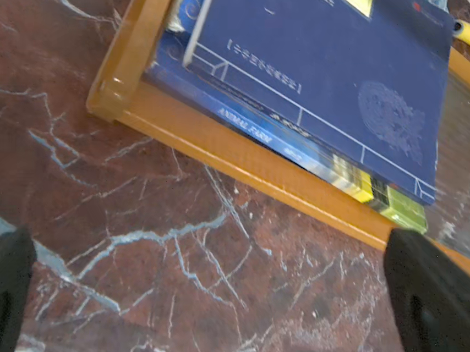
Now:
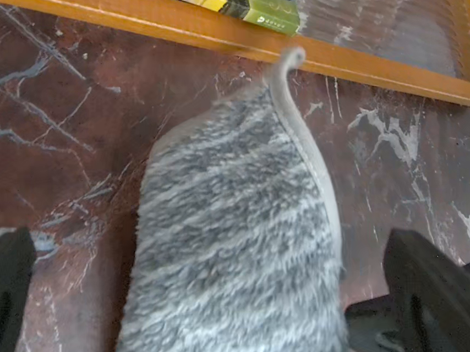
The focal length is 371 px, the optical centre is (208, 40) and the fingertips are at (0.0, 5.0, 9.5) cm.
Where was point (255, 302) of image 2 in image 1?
out of view
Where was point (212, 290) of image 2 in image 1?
out of view
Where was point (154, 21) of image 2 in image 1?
[317, 205]
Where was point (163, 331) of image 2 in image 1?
out of view
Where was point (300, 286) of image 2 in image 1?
out of view
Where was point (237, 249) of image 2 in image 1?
out of view
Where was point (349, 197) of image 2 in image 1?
out of view
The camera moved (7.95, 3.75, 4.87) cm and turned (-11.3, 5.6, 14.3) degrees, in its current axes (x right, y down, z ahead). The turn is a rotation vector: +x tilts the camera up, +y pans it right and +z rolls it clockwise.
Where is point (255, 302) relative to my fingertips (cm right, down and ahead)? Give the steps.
Same point in image 1: out of view, so can't triangulate
Depth by eye: about 13.3 cm
Right of the camera: about 1.7 cm
Down from the camera: about 8.8 cm
From the fingertips = (right, down, depth) - fingertips = (1.7, 8.8, 13.3) - (0.0, 5.0, 9.5) = (1.7, 3.8, 3.8) cm
If I closed now, would that point be between the fingertips? no
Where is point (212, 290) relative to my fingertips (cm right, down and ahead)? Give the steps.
Same point in image 1: out of view, so can't triangulate
Depth by eye: about 13.5 cm
Right of the camera: about 0.1 cm
Down from the camera: about 8.5 cm
From the fingertips = (right, down, depth) - fingertips = (0.1, 8.5, 13.5) - (0.0, 5.0, 9.5) = (0.1, 3.5, 4.0) cm
If I closed now, would that point be between the fingertips? no
